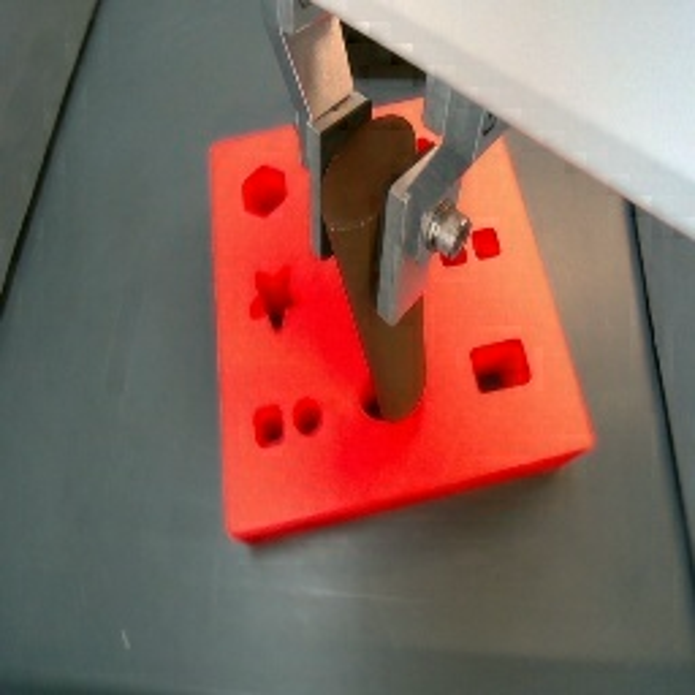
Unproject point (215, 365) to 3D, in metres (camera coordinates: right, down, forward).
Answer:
(-0.099, 0.009, 0.339)

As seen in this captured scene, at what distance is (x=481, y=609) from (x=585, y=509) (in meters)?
0.09

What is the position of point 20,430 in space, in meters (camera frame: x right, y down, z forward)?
(-0.251, 0.047, 0.331)

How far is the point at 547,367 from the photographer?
27.4cm

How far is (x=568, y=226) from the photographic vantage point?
359mm

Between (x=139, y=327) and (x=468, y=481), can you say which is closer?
(x=468, y=481)

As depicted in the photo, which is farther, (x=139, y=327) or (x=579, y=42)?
(x=139, y=327)

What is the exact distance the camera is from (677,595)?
0.28 meters

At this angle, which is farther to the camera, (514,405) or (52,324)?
(52,324)

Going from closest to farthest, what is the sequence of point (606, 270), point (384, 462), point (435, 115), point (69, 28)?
point (435, 115) < point (384, 462) < point (606, 270) < point (69, 28)

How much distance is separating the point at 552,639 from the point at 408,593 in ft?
0.31

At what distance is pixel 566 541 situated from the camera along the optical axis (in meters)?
0.29

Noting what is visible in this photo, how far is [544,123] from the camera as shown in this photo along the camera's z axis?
6.6 centimetres

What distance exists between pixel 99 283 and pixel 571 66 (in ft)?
1.28

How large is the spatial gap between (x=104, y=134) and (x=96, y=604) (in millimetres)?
323

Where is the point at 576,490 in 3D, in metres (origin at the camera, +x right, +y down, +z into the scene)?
(0.168, 0.074, 0.298)

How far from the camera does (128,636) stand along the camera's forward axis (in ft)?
0.94

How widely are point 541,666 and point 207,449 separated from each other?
253mm

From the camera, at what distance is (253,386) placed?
280 millimetres

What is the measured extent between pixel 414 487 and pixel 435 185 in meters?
0.18

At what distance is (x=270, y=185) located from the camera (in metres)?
0.34

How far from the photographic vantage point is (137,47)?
0.45 m

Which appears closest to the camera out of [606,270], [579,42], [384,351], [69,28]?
[579,42]
